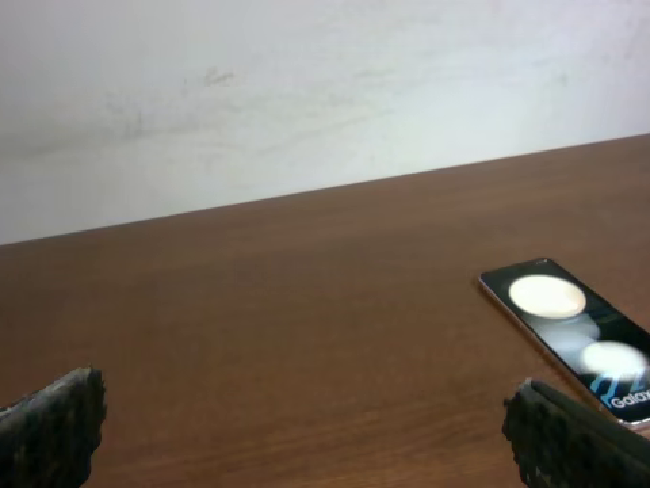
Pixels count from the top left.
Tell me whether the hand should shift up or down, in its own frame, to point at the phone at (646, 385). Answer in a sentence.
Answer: In the gripper's own frame, the vertical direction toward the phone at (646, 385) is down.
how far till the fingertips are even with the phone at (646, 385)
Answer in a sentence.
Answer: Measured along the approach axis, the fingertips are short of the phone by 13.6 centimeters.
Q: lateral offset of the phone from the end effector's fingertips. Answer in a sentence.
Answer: Taken left-right from the claw, the phone is located 20.9 centimeters to the right.
